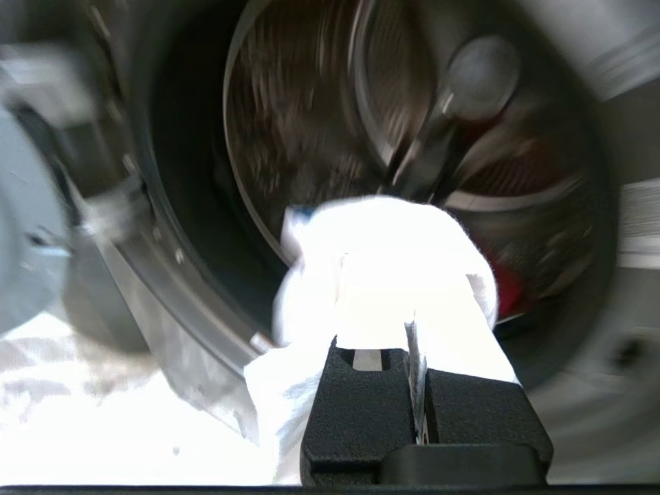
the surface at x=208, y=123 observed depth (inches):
18.7
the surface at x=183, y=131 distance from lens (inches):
17.9
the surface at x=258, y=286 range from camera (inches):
21.9
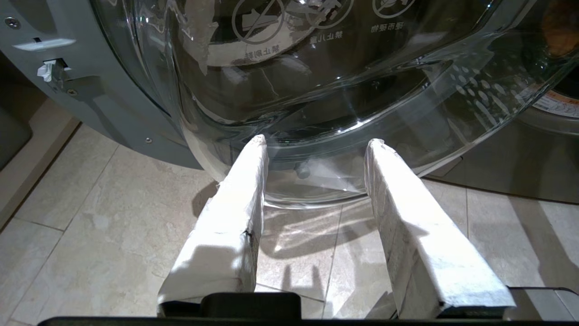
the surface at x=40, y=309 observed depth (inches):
28.8
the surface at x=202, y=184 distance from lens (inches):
34.4
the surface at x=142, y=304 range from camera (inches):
28.8
